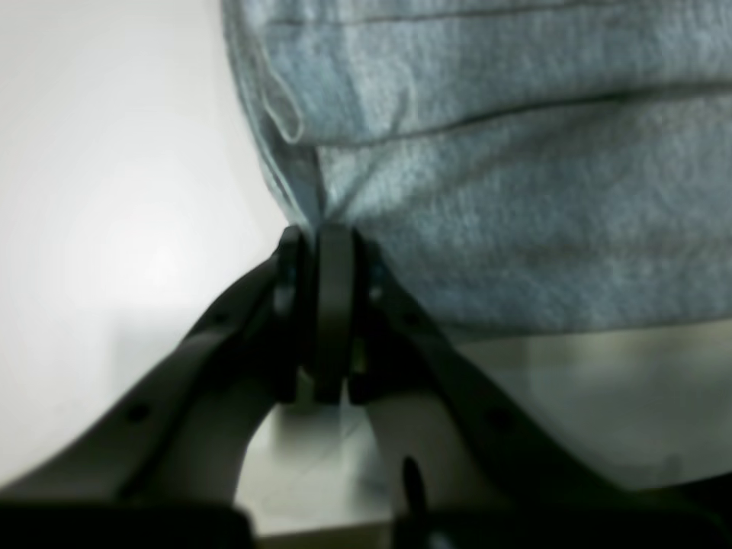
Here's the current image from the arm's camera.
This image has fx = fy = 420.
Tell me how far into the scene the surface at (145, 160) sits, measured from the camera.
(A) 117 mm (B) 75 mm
A
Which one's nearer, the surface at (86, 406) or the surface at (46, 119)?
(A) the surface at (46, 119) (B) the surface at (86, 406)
A
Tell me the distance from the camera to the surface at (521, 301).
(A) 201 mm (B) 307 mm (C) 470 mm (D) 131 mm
D
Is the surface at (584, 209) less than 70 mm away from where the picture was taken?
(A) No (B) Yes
A
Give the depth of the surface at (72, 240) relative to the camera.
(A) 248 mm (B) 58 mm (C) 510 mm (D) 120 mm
D
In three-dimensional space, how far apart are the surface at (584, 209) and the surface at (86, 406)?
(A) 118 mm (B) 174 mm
B
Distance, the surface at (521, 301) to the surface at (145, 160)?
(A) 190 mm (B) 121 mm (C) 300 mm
B
